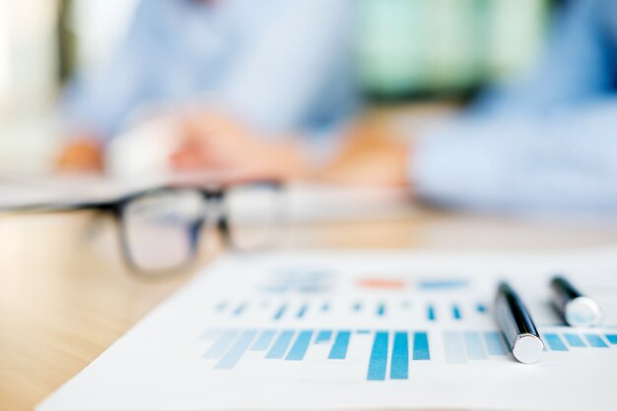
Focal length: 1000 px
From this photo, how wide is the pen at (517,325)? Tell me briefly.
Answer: About 12 millimetres, judging by the image.
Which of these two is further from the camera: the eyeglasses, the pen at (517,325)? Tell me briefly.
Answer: The eyeglasses is further.
